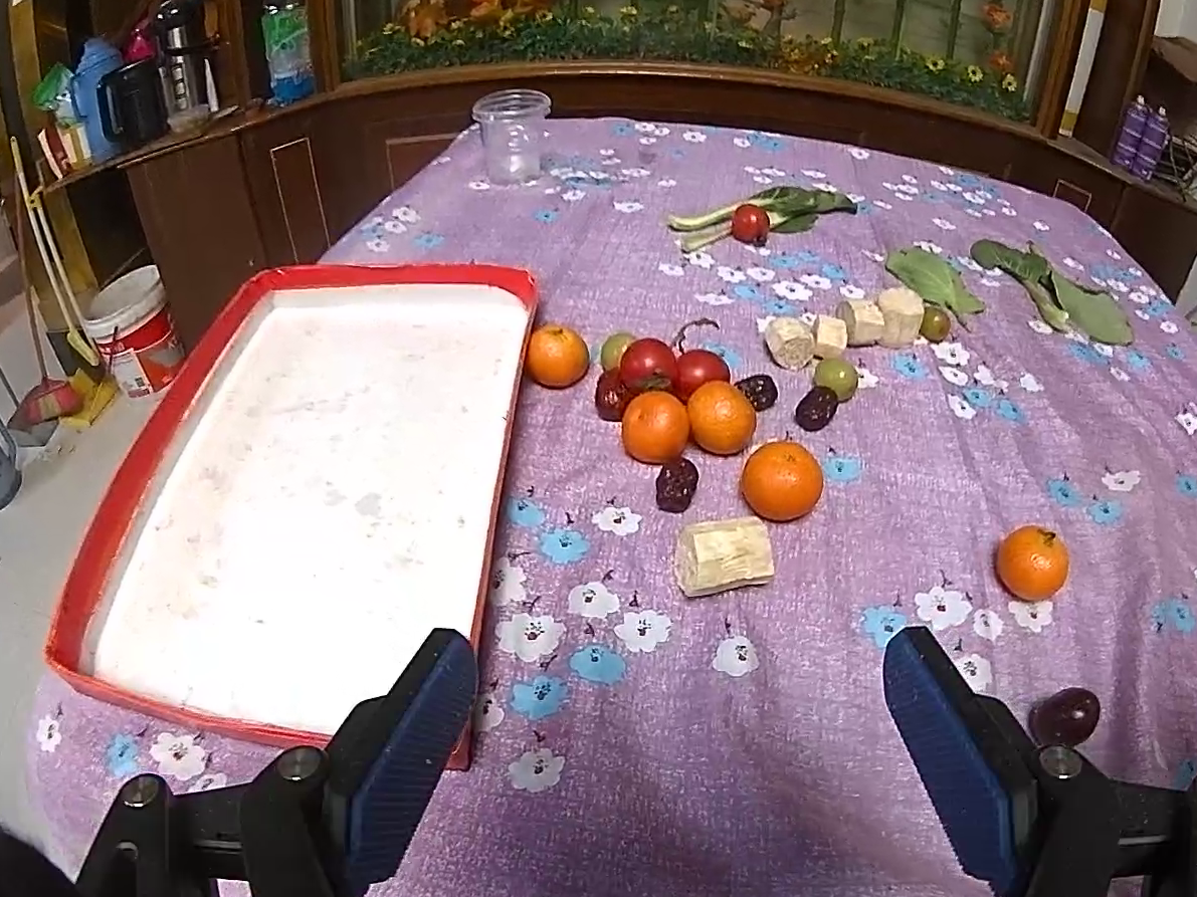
1. Quick check: width of the beige cut sugarcane chunk near <723, 552>? Answer in a sentence.
The beige cut sugarcane chunk near <723, 552> is approximately 3.9cm in width.
2. Which object, the white-floored red tray near <298, 511> or the purple floral cloth near <689, 883>, has more distance to the camera? Answer in a sentence.
Out of the white-floored red tray near <298, 511> and the purple floral cloth near <689, 883>, the one further from the camera is the white-floored red tray.
